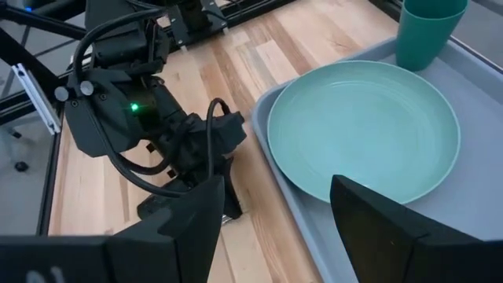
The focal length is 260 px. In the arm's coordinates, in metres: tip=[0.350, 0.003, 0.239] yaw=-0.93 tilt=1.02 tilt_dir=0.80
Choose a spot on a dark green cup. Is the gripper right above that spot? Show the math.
Dark green cup: at (428, 32)
Where the gripper would land: (315, 278)
Gap right in the picture ~ 0.206 m
Gap up in the picture ~ 0.293 m
Picture right, in the arm's axes = (cos(yaw), sin(yaw)) = (cos(-0.93), sin(-0.93)) = (0.598, -0.802)
Picture up, in the arm's axes = (-sin(yaw), cos(yaw)) = (0.802, 0.598)
Move = gap right * picture right + gap up * picture up = 0.206 * (0.598, -0.802) + 0.293 * (0.802, 0.598) = (0.358, 0.010) m
Goal = tip + move = (0.350, 0.003) + (0.358, 0.010) = (0.708, 0.013) m
Length of the move = sqrt(0.358**2 + 0.010**2) = 0.358 m
Lined up (within 0.02 m)? 0.358 >= 0.02, so no
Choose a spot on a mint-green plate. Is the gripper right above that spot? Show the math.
Mint-green plate: at (361, 130)
Where the gripper would land: (315, 278)
Gap right in the picture ~ 0.098 m
Gap up in the picture ~ 0.200 m
Picture right, in the arm's axes = (cos(yaw), sin(yaw)) = (cos(-0.93), sin(-0.93)) = (0.598, -0.802)
Picture up, in the arm's axes = (-sin(yaw), cos(yaw)) = (0.802, 0.598)
Move = gap right * picture right + gap up * picture up = 0.098 * (0.598, -0.802) + 0.200 * (0.802, 0.598) = (0.219, 0.041) m
Goal = tip + move = (0.350, 0.003) + (0.219, 0.041) = (0.569, 0.044) m
Length of the move = sqrt(0.219**2 + 0.041**2) = 0.223 m
Lined up (within 0.02 m)? 0.223 >= 0.02, so no
